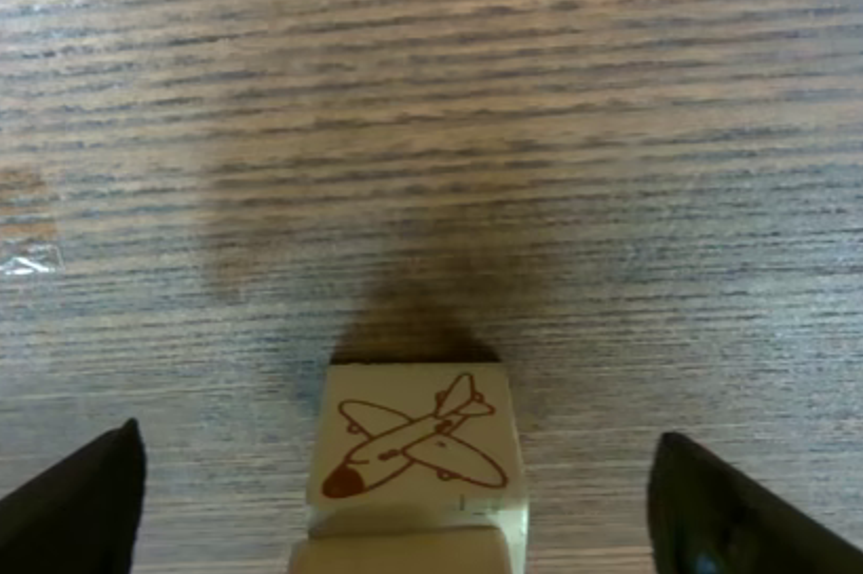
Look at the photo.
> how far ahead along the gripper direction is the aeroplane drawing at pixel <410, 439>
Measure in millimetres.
5 mm
